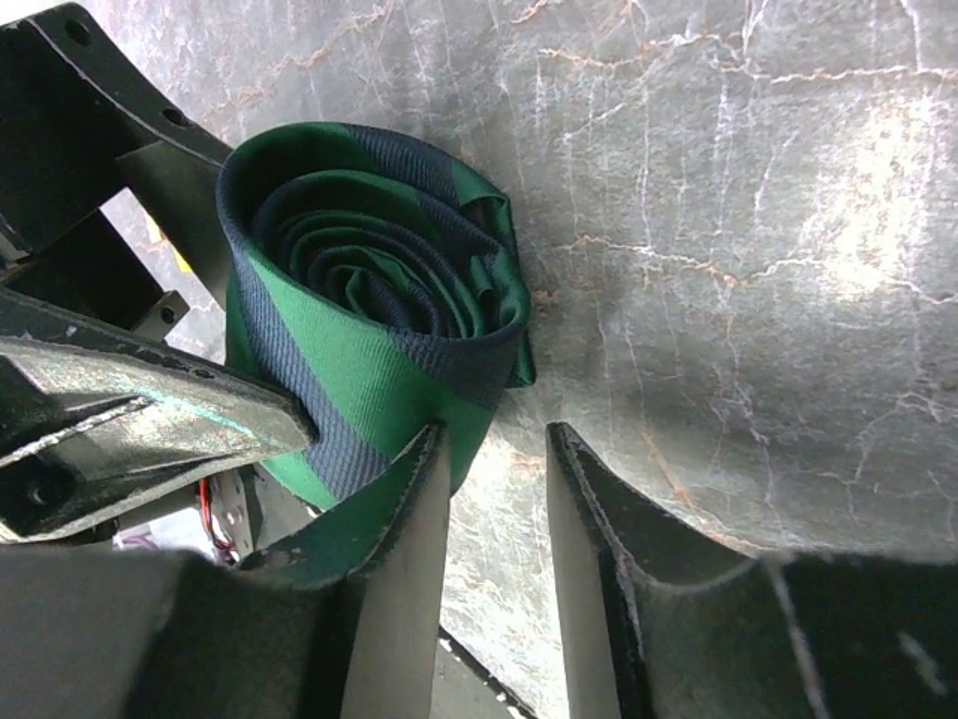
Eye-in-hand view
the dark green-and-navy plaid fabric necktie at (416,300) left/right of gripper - Left.
